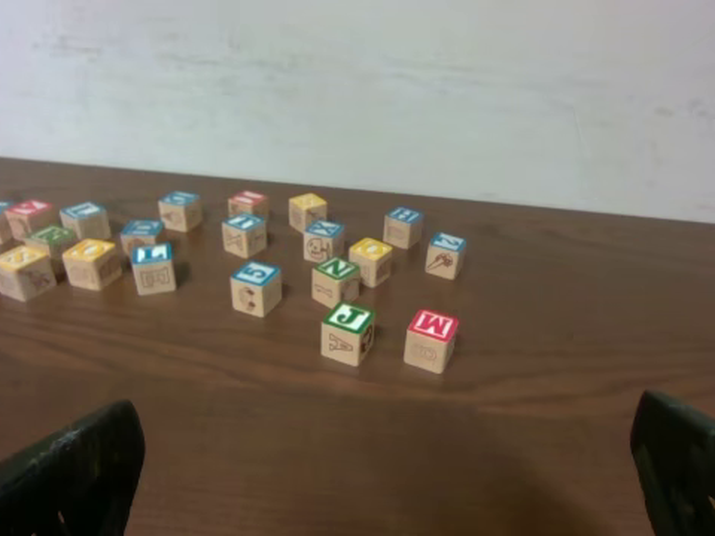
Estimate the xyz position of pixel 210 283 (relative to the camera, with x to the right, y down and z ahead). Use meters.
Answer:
(-0.127, 0.014, 0.427)

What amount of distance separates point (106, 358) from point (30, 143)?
17.60 inches

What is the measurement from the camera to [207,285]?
1.393ft

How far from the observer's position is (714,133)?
54.0 cm

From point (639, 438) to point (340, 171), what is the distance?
552 mm

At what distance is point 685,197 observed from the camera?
583mm

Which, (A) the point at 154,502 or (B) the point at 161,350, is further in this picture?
(B) the point at 161,350

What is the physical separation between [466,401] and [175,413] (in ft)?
0.620

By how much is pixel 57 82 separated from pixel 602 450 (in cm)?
68.6

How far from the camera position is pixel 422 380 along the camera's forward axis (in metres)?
0.339

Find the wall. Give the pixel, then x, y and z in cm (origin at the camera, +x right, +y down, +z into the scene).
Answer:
[504,90], at (16.8, -20.3, 54.3)

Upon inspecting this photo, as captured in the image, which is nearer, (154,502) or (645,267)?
(154,502)

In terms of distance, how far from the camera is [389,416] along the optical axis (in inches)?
12.23

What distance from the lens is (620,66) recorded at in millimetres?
515

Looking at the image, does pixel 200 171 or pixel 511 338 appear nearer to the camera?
pixel 511 338

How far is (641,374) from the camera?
35.4 cm

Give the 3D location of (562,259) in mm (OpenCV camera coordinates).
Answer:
(215, -9, 497)

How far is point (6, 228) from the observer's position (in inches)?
18.17
